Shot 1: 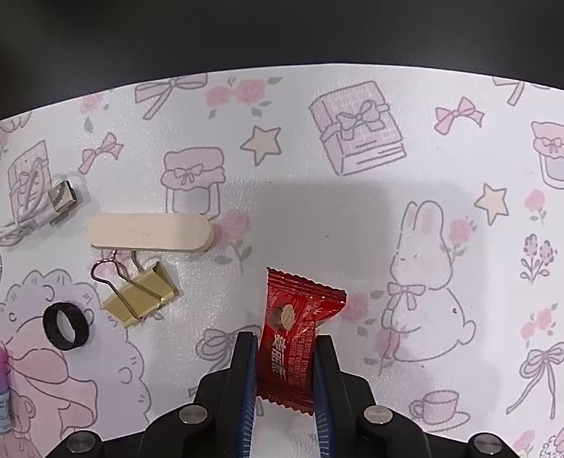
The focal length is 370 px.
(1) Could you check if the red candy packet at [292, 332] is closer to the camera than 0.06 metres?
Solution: No.
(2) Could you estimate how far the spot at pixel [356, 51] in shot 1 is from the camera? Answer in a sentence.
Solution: The image puts the spot at pixel [356, 51] in shot 1 at a depth of 0.17 metres.
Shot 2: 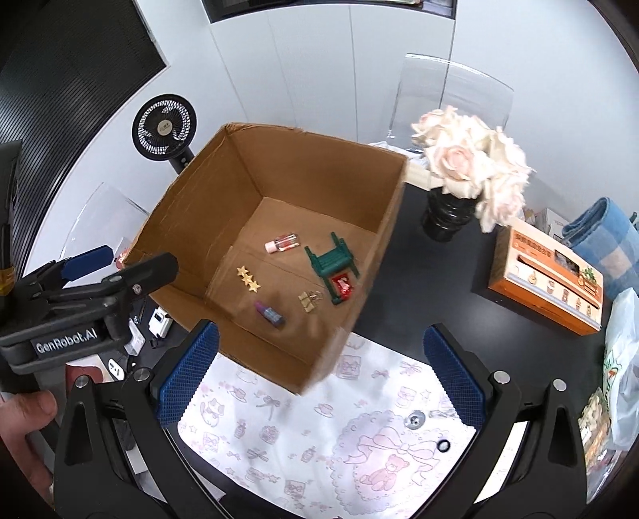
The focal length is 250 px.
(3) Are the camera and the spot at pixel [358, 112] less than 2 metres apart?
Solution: Yes.
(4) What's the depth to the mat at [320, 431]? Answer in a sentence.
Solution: In this image, the depth of the mat at [320, 431] is roughly 0.35 metres.
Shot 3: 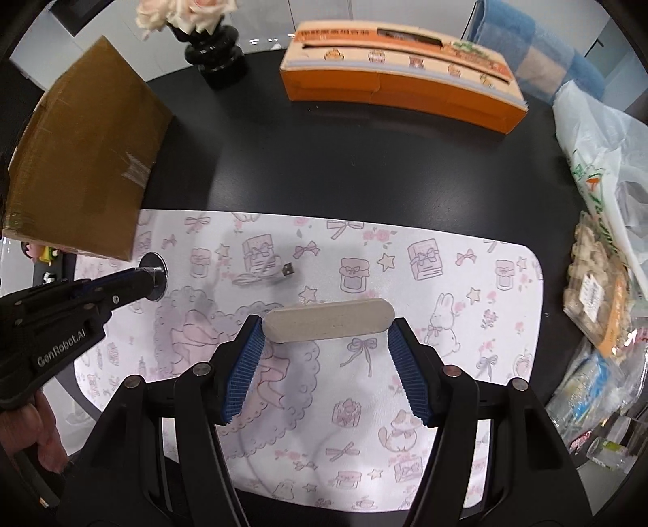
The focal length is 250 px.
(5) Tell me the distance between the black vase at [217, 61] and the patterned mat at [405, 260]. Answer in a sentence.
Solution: The vector from the black vase at [217, 61] to the patterned mat at [405, 260] has a length of 0.40 metres.
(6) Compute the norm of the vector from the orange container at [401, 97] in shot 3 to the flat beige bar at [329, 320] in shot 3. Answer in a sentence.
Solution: The real-world distance between the orange container at [401, 97] in shot 3 and the flat beige bar at [329, 320] in shot 3 is approximately 0.31 metres.
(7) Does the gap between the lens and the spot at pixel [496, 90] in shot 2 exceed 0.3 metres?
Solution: Yes.
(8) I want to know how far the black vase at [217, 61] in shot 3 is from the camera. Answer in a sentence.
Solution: In camera coordinates, the black vase at [217, 61] in shot 3 has a depth of 0.27 metres.
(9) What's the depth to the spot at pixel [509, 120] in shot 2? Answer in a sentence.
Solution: The image puts the spot at pixel [509, 120] in shot 2 at a depth of 0.74 metres.
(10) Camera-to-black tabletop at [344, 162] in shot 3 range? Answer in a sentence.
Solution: In camera coordinates, the black tabletop at [344, 162] in shot 3 has a depth of 0.29 metres.
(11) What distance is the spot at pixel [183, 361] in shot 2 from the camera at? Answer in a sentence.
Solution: The spot at pixel [183, 361] in shot 2 is at a depth of 0.07 metres.
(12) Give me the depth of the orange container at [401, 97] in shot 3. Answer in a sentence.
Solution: Seen from the camera, the orange container at [401, 97] in shot 3 lies at a depth of 0.27 metres.
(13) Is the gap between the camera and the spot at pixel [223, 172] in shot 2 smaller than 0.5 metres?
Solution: Yes.
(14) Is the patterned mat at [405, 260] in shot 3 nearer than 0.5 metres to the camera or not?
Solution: Yes.
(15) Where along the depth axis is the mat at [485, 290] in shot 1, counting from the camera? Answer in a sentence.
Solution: The mat at [485, 290] in shot 1 lies at roughly 0.15 metres from the camera.
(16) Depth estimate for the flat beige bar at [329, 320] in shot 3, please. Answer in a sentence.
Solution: The flat beige bar at [329, 320] in shot 3 has a depth from the camera of 0.12 metres.
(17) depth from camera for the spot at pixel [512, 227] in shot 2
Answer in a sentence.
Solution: The depth of the spot at pixel [512, 227] in shot 2 is 0.36 metres.
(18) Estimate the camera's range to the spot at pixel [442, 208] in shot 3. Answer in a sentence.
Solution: The image puts the spot at pixel [442, 208] in shot 3 at a depth of 0.27 metres.
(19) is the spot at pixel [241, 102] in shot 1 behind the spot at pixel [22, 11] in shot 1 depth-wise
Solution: No.
